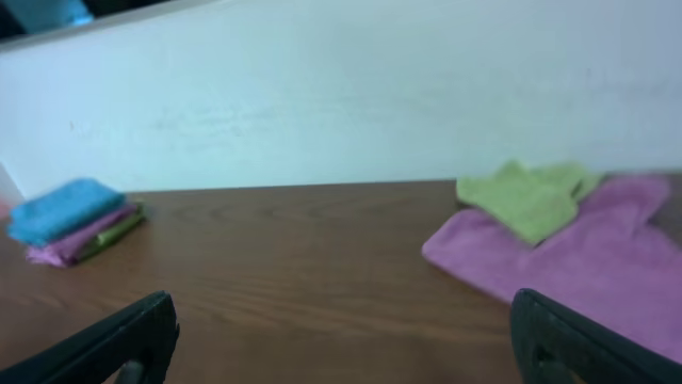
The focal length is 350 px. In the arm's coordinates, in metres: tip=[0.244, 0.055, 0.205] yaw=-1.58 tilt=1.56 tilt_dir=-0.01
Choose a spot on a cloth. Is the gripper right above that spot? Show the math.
Cloth: at (604, 267)
Where the gripper would land: below the picture
Gap right in the picture ~ 0.247 m
Gap up in the picture ~ 0.225 m
Picture right, in the arm's axes = (cos(yaw), sin(yaw)) = (cos(-1.58), sin(-1.58)) = (-0.009, -1.000)
Picture up, in the arm's axes = (-sin(yaw), cos(yaw)) = (1.000, -0.009)
Move = gap right * picture right + gap up * picture up = 0.247 * (-0.009, -1.000) + 0.225 * (1.000, -0.009) = (0.223, -0.249) m
New position = tip + move = (0.244, 0.055) + (0.223, -0.249) = (0.467, -0.194) m
Length of the move = sqrt(0.223**2 + (-0.249)**2) = 0.334 m
Lined up (within 0.02 m)? 0.334 >= 0.02, so no
